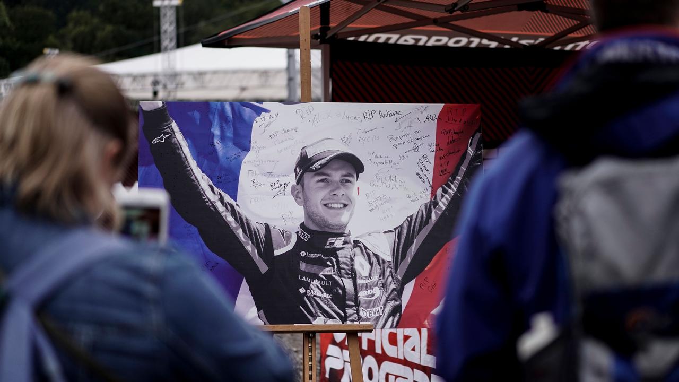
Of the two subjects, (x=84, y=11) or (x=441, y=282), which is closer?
(x=441, y=282)

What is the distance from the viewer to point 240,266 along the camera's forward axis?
7309 mm

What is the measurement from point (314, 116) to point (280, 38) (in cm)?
421

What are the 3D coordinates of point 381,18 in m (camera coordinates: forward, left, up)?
(11.29, -0.30, 1.24)

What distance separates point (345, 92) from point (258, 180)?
4.29 m

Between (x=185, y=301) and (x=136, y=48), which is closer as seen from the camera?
(x=185, y=301)

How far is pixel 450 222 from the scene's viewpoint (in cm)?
771

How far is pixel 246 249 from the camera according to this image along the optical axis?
7332 millimetres

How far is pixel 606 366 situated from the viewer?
78.5 inches

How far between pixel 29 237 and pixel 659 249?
32.1 inches

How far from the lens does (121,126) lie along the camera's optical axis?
2.23 m

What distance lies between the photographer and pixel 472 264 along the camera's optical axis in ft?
7.33

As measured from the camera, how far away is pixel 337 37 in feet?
37.0

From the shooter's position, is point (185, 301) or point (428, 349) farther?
point (428, 349)

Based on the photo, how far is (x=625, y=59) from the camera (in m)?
2.13

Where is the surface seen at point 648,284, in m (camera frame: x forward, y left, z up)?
(2.01, -0.39, -0.12)

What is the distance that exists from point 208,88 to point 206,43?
983 inches

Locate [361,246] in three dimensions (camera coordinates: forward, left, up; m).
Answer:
(7.49, -0.10, -0.26)

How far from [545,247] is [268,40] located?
9.68 meters

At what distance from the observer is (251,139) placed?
24.7ft

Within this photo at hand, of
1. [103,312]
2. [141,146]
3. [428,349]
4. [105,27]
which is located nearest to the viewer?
[103,312]

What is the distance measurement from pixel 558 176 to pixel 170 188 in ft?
17.4

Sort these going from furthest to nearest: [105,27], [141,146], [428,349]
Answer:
[105,27] > [428,349] > [141,146]
